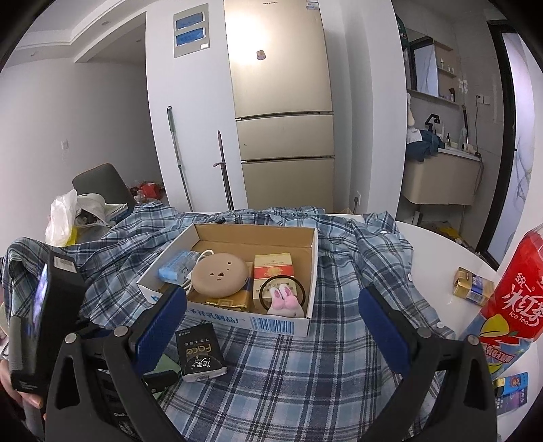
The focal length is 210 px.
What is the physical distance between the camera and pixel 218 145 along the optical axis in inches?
61.79

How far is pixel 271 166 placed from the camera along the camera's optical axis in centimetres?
113.0

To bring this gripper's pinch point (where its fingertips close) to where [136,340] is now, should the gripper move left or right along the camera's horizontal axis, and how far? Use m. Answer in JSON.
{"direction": "left", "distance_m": 0.054}

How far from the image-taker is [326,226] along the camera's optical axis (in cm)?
38.2

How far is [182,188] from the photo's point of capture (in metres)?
1.795

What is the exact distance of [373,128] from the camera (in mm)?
1014

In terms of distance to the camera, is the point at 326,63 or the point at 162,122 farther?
the point at 162,122

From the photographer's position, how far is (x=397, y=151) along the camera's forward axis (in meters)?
1.053

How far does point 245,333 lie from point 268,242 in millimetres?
182

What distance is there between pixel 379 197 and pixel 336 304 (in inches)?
47.08

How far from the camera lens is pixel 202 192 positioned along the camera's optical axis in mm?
1806

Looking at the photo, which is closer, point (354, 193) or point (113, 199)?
point (113, 199)

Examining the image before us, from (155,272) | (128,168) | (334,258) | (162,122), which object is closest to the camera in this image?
(155,272)

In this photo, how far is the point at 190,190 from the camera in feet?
5.919

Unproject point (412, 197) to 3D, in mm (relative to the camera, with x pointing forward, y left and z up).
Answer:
(1209, -989, 210)

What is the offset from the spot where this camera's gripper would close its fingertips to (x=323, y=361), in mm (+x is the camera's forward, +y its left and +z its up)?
(56, -56, -107)

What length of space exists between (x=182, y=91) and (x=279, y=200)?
124.0 cm

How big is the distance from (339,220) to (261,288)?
0.672 ft

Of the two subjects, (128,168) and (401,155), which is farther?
(128,168)

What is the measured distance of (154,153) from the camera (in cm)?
303.7

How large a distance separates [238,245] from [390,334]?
336 millimetres

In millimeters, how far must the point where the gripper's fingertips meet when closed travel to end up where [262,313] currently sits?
141

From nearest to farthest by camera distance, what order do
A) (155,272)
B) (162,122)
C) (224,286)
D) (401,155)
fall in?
1. (224,286)
2. (155,272)
3. (401,155)
4. (162,122)

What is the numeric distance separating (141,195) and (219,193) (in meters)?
1.439

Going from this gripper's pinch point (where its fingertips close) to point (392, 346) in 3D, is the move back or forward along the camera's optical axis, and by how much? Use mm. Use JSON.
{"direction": "back", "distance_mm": 63}

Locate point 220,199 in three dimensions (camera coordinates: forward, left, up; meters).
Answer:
(1.821, 0.449, 0.250)

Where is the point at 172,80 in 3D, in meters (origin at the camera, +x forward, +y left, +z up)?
(1.283, 0.821, 1.229)
